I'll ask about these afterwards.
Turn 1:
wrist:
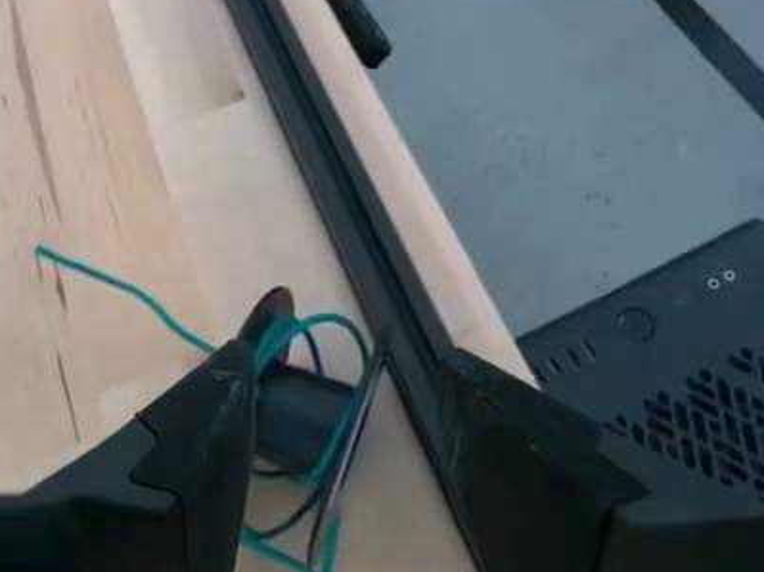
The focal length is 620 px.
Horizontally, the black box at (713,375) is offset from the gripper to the right.
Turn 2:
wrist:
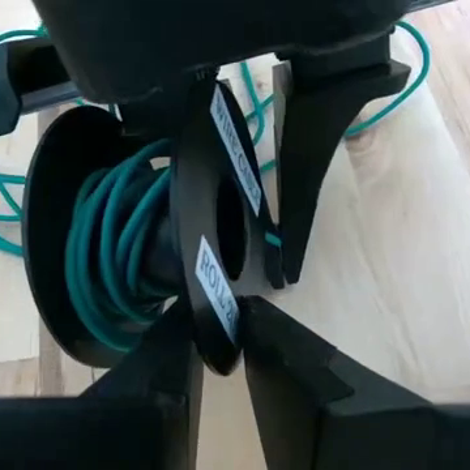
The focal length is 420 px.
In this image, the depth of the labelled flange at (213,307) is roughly 3.5 in.
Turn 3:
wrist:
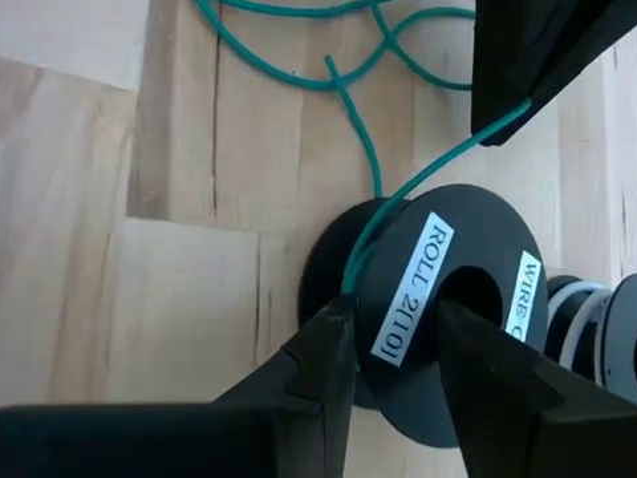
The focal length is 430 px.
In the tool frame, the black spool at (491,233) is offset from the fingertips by 1.0 in to the right, 0.7 in up and 0.6 in forward.
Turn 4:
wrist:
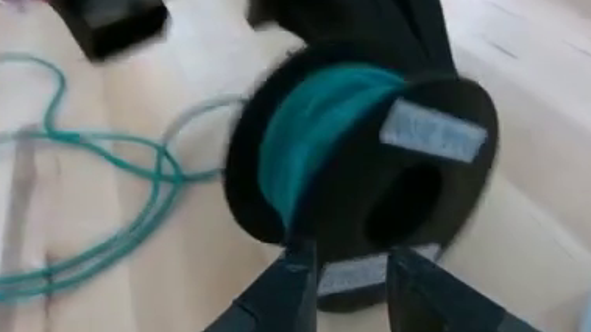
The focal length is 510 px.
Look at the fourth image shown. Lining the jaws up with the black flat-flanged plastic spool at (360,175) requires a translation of 0.1 in to the right and 0.6 in up.
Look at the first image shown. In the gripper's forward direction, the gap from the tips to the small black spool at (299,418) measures 1.8 in.
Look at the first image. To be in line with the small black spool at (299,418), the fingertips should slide 0.3 in to the left.
